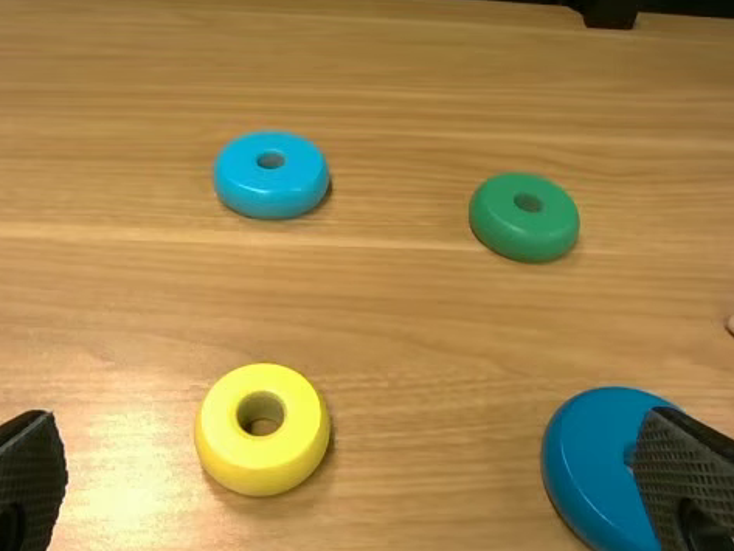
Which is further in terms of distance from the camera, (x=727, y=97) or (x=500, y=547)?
(x=727, y=97)

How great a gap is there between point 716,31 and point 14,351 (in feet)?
2.111

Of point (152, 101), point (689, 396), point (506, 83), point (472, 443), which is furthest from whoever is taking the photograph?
point (506, 83)

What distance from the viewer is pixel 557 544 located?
8.57 inches

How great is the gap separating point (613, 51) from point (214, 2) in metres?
0.350

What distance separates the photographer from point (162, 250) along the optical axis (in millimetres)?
296

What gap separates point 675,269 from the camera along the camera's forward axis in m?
0.327

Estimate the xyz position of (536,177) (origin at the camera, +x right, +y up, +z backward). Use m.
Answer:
(0.094, 0.055, -0.341)

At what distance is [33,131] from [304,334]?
22.5 cm

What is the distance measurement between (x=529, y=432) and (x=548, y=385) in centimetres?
2.6

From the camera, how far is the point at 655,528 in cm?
8.1

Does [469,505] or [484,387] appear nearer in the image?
[469,505]

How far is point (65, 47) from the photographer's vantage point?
17.01 inches

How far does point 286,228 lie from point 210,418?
12.7cm

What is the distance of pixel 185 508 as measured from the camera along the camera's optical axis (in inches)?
8.30

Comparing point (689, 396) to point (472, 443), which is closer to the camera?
point (472, 443)

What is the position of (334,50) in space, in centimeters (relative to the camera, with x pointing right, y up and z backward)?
(-2.6, 17.8, -46.8)

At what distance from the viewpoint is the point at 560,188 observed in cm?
33.6

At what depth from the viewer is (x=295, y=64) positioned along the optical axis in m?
0.445

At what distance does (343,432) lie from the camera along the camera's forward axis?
0.239 meters

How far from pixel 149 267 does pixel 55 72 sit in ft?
0.704

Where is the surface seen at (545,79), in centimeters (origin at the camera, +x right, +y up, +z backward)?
(13.9, 15.2, -46.8)

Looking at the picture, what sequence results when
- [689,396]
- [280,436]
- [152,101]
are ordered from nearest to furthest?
1. [280,436]
2. [689,396]
3. [152,101]
